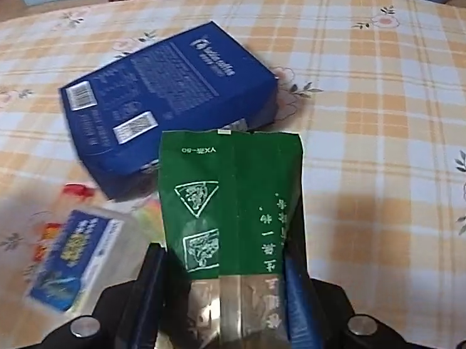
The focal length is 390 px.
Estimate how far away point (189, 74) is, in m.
0.291
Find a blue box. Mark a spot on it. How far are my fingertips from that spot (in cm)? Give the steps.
Where the fingertips would meet: at (226, 266), depth: about 12.9 cm
Blue box: at (198, 79), depth: about 28.5 cm
Forward = object depth - fingertip depth = 28.5 - 12.9 = 15.6 cm
Right of the fingertips: about -1.9 cm
Down from the fingertips: about -9.7 cm
Straight-line distance = sqrt(forward^2 + right^2 + down^2) = sqrt(15.6^2 + (-1.9)^2 + (-9.7)^2) = 18.5 cm
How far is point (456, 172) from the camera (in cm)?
23.6
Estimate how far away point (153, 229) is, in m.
0.247
